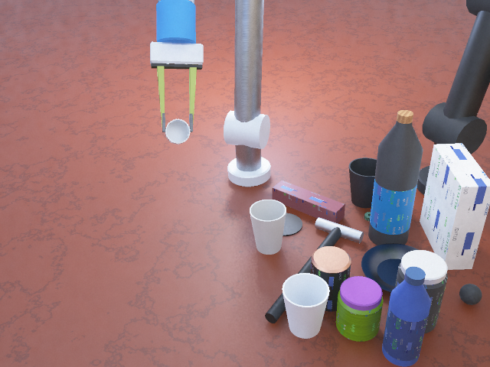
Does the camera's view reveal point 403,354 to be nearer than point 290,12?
Yes

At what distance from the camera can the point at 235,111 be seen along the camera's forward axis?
1270 mm

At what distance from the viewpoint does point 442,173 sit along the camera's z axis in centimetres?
101.6

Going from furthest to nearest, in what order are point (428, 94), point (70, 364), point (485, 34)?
point (428, 94) → point (485, 34) → point (70, 364)

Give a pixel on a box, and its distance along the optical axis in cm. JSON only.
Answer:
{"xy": [455, 205], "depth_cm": 95.9}

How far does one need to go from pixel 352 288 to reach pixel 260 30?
651 millimetres

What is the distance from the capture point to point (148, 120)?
5.628ft

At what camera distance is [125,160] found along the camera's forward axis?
1.49m

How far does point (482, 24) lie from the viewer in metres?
1.06

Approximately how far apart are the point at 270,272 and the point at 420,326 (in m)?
0.35

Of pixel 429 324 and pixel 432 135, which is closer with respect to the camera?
pixel 429 324

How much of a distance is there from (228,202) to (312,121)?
523mm

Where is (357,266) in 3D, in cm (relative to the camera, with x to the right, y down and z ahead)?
(24.2, 17.8, 106.0)

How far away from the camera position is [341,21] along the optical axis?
2610mm

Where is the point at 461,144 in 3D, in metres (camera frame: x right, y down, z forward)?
(0.461, -0.082, 1.054)

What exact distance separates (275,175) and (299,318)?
0.57m

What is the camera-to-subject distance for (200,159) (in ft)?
4.83

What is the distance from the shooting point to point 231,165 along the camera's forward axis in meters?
1.37

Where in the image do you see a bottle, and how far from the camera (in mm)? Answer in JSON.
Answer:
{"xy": [395, 183], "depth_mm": 1009}
